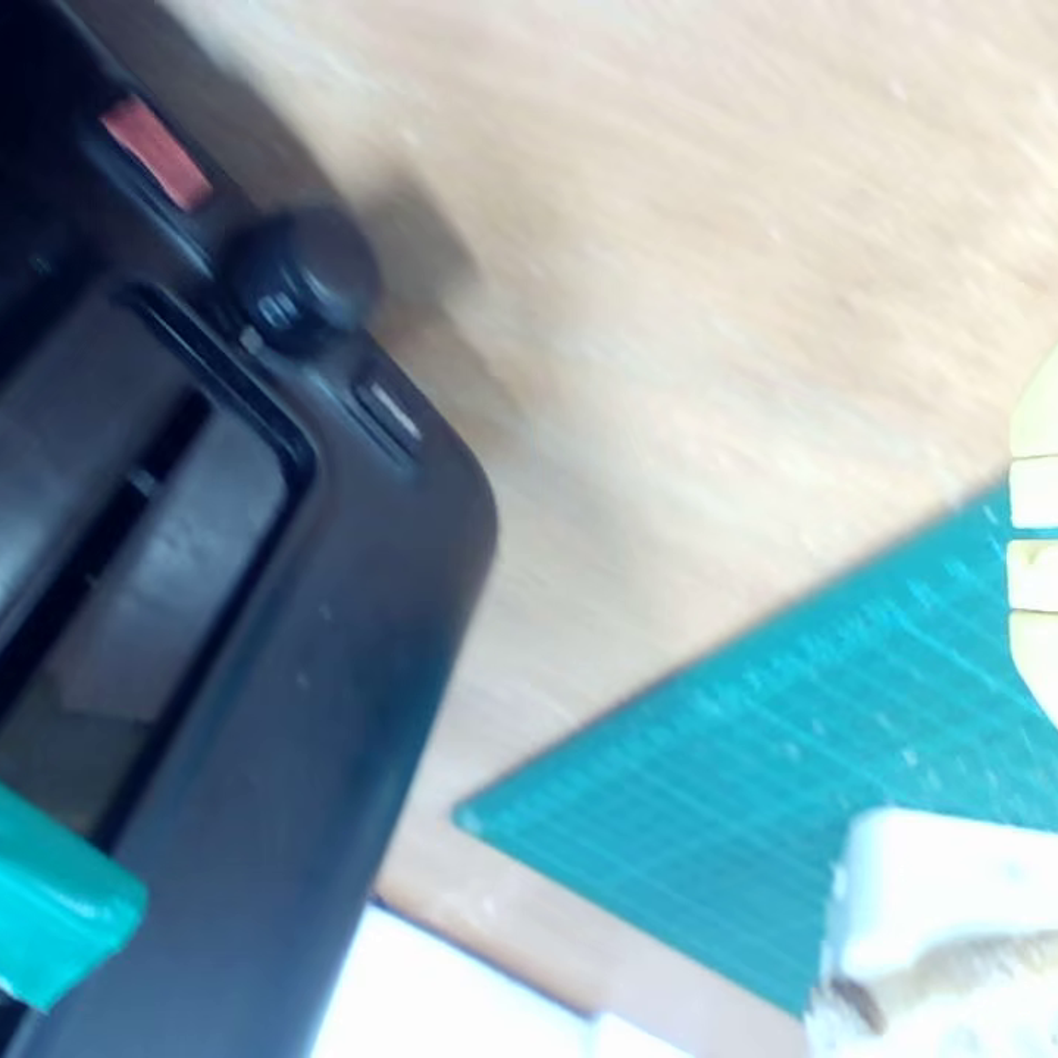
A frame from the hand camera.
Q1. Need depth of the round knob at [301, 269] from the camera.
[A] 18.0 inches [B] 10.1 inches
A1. B

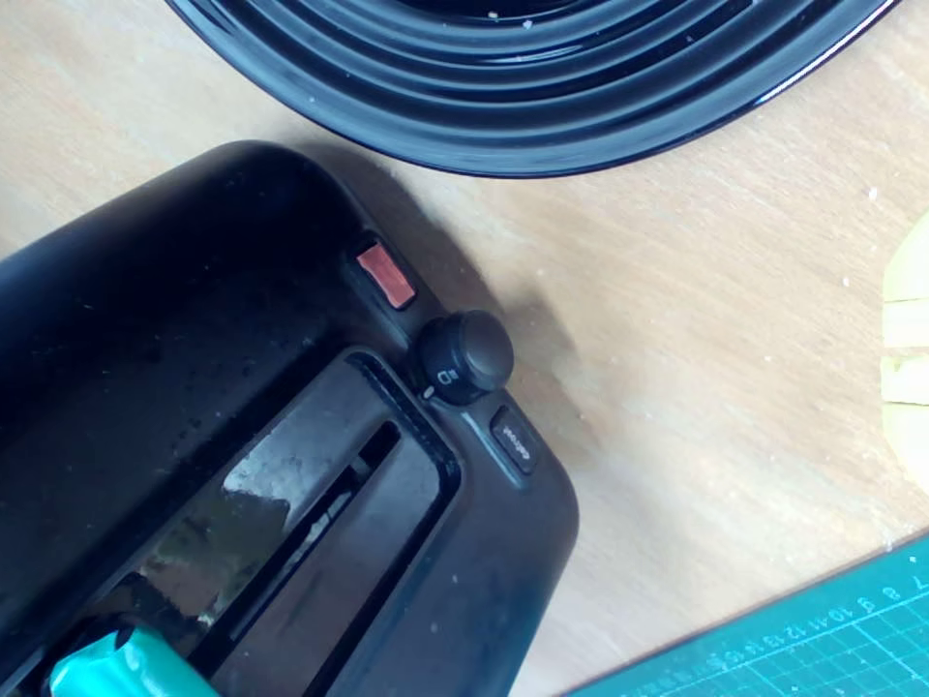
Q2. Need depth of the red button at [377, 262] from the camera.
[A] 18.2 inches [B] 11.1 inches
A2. B

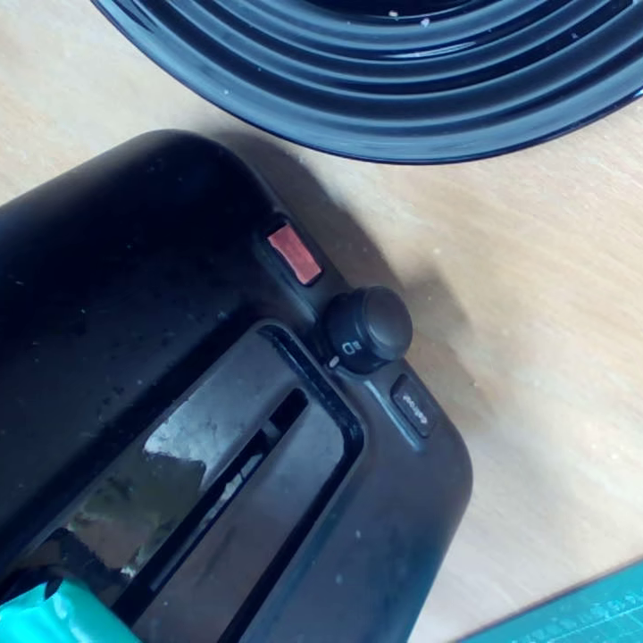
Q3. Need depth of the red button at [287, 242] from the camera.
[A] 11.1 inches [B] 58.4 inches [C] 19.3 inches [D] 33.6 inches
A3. A

